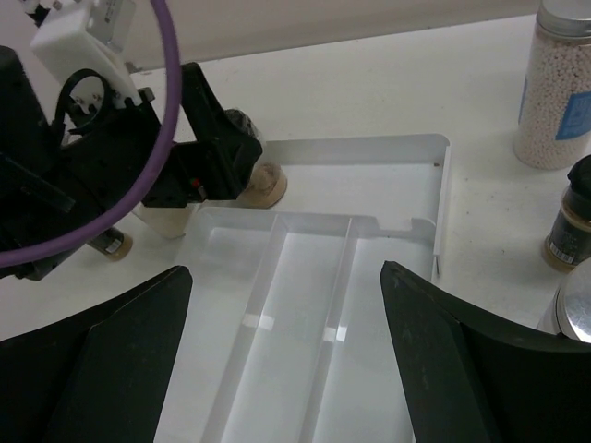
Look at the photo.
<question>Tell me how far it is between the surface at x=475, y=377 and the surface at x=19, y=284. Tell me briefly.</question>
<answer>~640 mm</answer>
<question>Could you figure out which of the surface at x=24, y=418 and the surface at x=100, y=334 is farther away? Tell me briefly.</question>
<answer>The surface at x=100, y=334 lies farther out.</answer>
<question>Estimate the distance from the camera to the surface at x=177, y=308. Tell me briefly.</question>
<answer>The surface at x=177, y=308 sits about 133 mm away.</answer>
